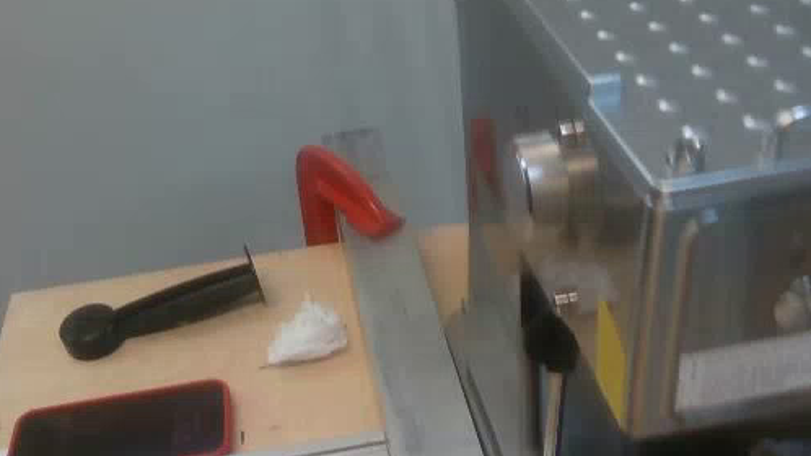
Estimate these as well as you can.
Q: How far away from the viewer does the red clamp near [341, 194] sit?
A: 0.771 m
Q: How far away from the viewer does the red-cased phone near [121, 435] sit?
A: 0.660 m
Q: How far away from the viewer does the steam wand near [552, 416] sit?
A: 0.460 m
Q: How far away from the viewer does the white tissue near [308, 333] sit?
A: 0.708 m
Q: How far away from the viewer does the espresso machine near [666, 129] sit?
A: 0.286 m
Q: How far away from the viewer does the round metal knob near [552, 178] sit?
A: 0.341 m
